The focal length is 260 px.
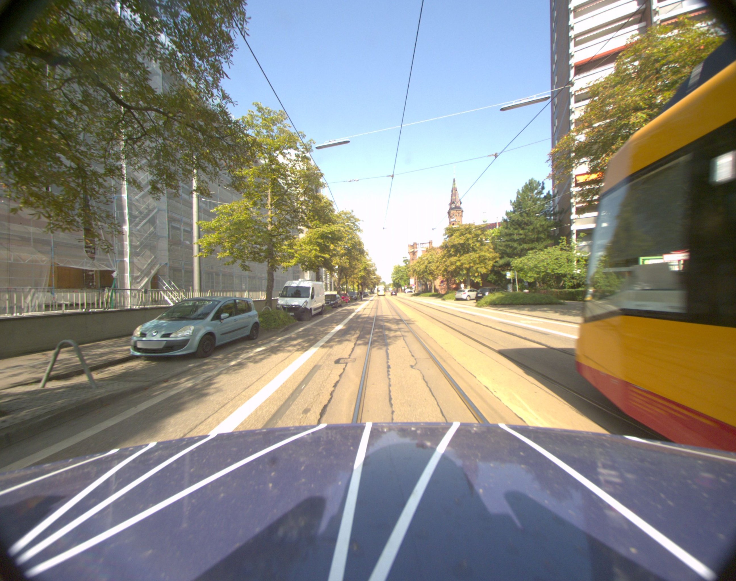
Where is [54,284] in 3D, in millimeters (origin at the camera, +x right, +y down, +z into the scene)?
(-16132, -431, 13238)

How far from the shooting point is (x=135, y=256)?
55.4 ft

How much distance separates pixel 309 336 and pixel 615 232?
106ft

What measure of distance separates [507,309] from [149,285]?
2520 centimetres

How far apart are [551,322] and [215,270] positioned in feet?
92.6

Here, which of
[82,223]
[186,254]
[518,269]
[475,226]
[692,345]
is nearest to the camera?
[692,345]

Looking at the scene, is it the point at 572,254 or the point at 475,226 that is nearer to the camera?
the point at 572,254

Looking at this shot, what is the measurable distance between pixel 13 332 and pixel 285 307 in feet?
25.7

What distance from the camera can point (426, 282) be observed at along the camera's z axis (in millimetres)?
67121

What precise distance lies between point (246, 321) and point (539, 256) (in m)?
32.6

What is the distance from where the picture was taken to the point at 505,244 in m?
33.1

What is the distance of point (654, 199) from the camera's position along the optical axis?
35.2 ft

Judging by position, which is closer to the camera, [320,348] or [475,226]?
[320,348]

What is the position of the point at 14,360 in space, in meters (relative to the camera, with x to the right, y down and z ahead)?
(-8.93, 1.70, 6.51)

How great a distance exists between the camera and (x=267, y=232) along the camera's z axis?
12.5 m

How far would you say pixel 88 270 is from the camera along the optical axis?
14838mm

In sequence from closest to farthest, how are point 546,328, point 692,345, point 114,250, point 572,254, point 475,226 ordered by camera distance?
point 692,345 → point 546,328 → point 114,250 → point 572,254 → point 475,226

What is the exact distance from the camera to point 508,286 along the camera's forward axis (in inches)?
1345

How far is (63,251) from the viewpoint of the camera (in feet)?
49.5

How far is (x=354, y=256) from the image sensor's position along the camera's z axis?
3562 cm

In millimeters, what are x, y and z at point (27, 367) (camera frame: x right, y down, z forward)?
(-8079, 1745, 6108)

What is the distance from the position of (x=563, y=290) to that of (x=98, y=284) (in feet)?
115

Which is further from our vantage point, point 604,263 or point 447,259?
point 447,259
